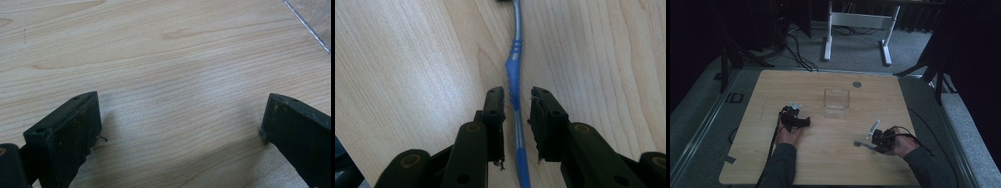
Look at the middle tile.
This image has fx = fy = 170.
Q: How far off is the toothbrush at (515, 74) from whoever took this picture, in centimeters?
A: 12.1
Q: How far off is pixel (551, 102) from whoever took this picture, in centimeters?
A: 8.4
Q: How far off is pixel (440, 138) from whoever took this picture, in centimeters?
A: 13.6
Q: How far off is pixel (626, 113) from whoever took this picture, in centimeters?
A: 14.6
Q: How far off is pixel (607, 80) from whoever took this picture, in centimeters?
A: 13.9
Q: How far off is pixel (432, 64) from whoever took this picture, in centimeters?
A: 12.5
